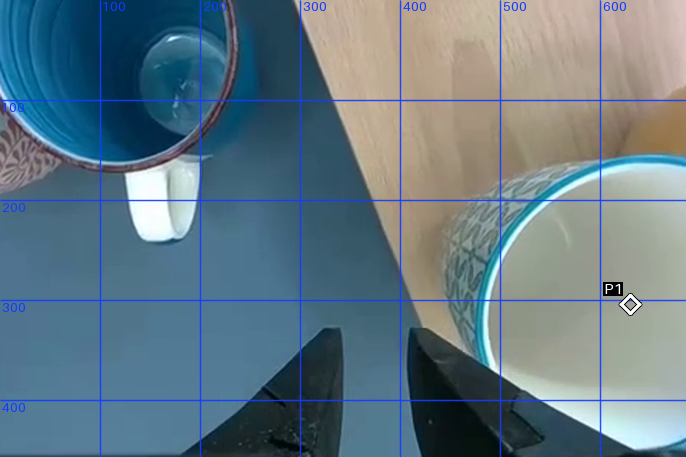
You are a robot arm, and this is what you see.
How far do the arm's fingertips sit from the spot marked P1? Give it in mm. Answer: Around 124 millimeters to the spot marked P1.
